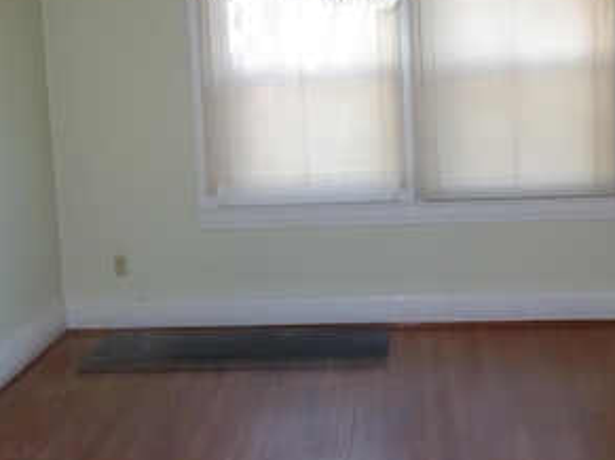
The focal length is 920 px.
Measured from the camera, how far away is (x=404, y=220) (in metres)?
4.92

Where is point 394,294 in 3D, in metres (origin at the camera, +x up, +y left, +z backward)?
(-0.35, -0.47, -5.00)

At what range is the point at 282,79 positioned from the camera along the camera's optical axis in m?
4.83

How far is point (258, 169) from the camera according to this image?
4946 millimetres

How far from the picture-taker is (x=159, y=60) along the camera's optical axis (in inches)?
193

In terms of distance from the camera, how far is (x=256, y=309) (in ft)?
16.7

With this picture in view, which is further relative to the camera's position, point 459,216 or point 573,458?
point 459,216

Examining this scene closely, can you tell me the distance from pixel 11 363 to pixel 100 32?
1.80 meters

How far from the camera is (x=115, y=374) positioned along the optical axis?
4469 millimetres

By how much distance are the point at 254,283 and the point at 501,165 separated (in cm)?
149

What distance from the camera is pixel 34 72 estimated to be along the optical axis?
4.81 metres

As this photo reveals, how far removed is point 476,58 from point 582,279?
132 centimetres

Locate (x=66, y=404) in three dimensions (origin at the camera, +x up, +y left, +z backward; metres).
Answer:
(-0.77, 1.07, -4.14)

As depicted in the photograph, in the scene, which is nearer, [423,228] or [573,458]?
[573,458]

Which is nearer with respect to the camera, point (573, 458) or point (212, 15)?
point (573, 458)

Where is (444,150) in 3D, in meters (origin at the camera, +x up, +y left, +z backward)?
(0.42, -0.73, -4.84)

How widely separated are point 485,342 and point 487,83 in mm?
1340

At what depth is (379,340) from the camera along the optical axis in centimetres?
475

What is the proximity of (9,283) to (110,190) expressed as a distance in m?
0.82

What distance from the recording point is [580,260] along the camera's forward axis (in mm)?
4889

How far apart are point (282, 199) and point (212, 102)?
2.12 ft
